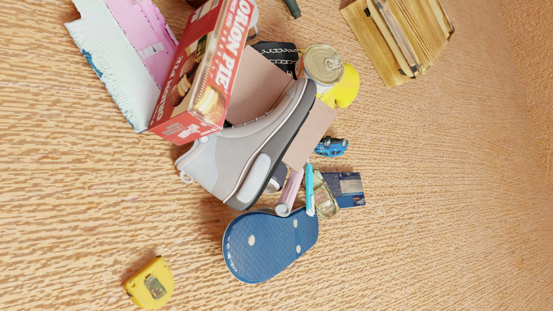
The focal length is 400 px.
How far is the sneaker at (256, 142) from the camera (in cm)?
65.4
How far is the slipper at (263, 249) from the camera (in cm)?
70.4
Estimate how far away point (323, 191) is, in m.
0.781
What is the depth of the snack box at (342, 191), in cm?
88.8
